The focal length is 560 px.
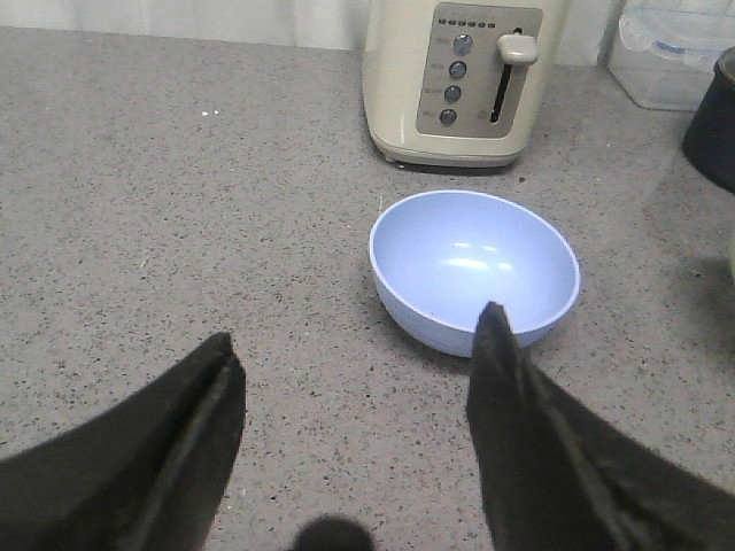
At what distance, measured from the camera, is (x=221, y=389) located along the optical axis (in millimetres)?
98

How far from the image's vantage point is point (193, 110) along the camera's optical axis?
576mm

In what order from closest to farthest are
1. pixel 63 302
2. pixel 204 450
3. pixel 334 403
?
pixel 204 450, pixel 334 403, pixel 63 302

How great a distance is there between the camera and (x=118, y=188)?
1.544ft

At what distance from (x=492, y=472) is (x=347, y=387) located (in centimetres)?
24.6

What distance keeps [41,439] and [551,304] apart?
303mm

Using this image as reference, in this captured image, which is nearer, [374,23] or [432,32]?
[432,32]

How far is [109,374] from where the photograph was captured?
337 millimetres

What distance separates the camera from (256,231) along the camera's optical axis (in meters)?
0.445

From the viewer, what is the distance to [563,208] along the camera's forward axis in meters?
0.499

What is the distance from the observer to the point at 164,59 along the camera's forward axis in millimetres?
658

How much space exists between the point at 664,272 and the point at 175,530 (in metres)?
0.447

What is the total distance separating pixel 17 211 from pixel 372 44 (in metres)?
0.332

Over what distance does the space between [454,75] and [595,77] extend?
0.349 meters

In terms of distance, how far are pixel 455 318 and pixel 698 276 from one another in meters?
0.210

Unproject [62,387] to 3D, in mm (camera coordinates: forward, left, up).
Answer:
(329, 177, -80)

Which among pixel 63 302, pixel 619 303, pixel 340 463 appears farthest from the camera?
pixel 619 303

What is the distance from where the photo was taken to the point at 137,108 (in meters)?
0.570

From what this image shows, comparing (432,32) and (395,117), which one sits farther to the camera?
(395,117)

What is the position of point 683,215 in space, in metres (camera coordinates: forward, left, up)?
(0.505, -0.281, 0.031)

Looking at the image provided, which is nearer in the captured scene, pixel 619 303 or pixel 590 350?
pixel 590 350

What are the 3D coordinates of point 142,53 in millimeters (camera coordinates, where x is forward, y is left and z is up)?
(664, 264, 230)

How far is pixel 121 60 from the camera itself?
647 mm
